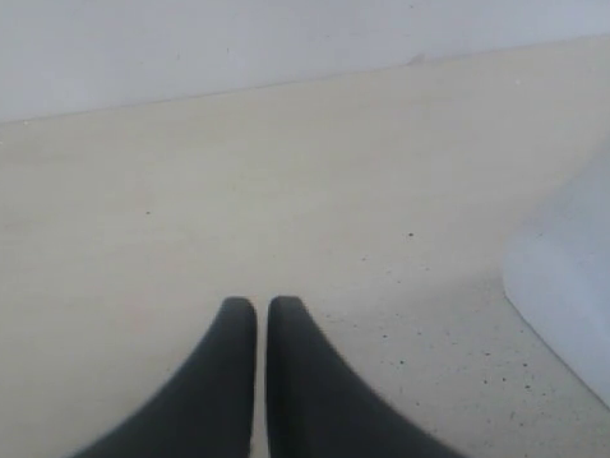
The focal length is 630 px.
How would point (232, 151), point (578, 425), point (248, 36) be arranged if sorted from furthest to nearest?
point (248, 36) → point (232, 151) → point (578, 425)

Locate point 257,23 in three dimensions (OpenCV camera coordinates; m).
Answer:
(-0.050, -0.217, 0.653)

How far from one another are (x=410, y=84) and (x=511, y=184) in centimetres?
21.4

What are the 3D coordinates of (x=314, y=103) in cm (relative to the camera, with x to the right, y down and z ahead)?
(1.0, -13.2, 65.7)

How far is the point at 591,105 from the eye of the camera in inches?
24.82

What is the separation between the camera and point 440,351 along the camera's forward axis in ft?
1.217

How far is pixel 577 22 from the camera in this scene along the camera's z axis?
76.8 cm

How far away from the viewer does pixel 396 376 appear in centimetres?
35.6

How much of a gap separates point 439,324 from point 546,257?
76 mm

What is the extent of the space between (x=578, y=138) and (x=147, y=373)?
0.428m

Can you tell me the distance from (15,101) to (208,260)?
333mm

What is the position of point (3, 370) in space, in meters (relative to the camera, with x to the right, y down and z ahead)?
(-0.177, 0.083, 0.364)

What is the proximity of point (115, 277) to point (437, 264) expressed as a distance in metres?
0.221

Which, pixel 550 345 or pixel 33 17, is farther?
pixel 33 17

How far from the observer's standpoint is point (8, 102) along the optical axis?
628 millimetres

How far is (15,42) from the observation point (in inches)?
23.45

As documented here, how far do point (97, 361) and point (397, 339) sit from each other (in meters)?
0.177

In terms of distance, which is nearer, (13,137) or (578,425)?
(578,425)

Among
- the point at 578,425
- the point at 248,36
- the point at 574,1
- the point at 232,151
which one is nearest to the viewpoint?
the point at 578,425

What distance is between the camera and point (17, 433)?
0.330m

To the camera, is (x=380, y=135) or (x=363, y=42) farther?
(x=363, y=42)

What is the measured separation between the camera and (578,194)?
1.144 ft

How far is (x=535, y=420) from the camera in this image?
1.091 feet
